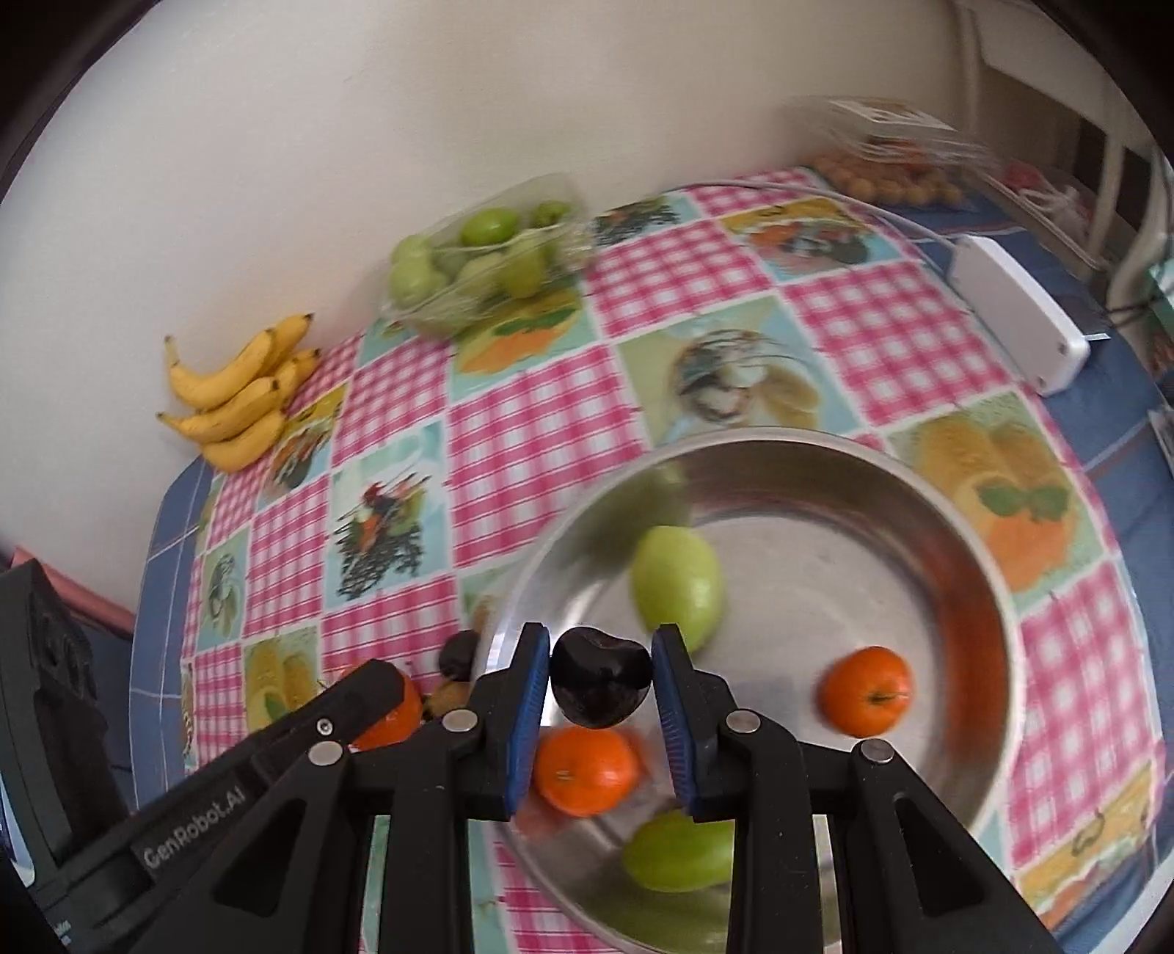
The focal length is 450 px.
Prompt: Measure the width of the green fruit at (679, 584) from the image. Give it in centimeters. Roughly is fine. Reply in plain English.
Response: About 4 cm across.

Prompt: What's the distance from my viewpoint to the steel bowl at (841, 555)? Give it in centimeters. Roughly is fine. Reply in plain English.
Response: Close to 19 cm.

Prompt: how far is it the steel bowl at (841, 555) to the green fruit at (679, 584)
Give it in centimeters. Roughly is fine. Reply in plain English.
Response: My estimate is 8 cm.

